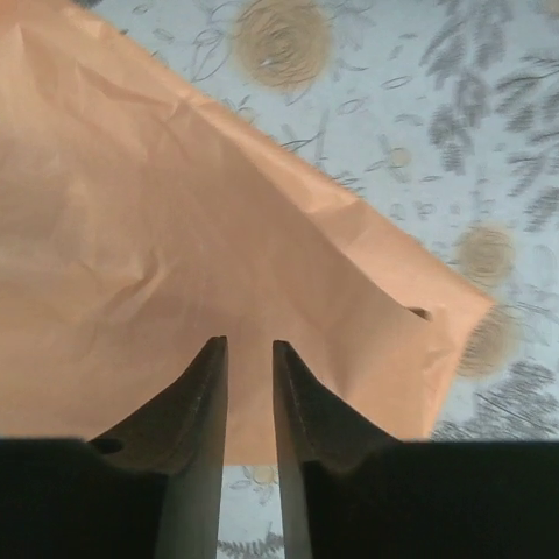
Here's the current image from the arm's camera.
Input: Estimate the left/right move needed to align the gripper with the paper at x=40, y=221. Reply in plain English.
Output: Roughly 101mm to the left for the paper at x=40, y=221.
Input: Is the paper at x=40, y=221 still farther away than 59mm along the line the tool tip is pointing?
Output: Yep.
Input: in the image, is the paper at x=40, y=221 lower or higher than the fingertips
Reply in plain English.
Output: In the image, the paper at x=40, y=221 appears higher than the fingertips.
